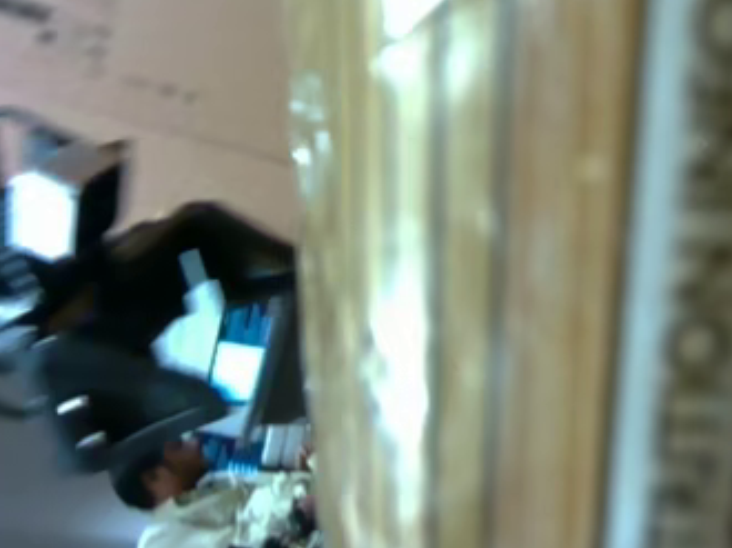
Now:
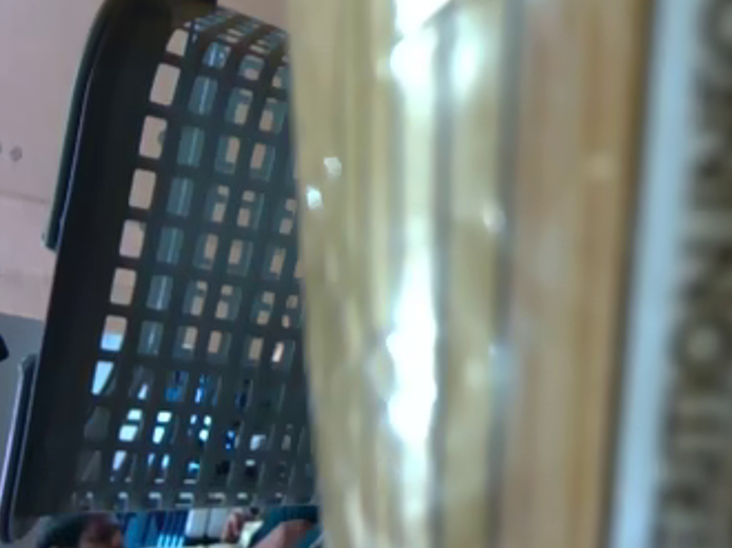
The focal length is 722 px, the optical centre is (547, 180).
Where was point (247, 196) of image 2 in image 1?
hidden
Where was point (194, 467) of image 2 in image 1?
hidden
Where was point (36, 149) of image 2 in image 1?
[209, 93]
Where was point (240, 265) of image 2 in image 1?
hidden
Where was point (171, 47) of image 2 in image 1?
hidden
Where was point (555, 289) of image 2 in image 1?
moved
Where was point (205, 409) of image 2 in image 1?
hidden
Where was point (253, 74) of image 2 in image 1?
hidden
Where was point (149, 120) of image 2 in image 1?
hidden
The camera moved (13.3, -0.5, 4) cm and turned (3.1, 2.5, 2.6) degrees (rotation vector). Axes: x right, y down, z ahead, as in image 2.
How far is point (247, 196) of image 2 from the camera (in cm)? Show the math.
Match in image 1: hidden, so can't triangulate
Depth by eye ≈ 53.4 cm
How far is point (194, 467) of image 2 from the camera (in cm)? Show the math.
Match in image 1: hidden, so can't triangulate
Depth by eye ≈ 56.7 cm
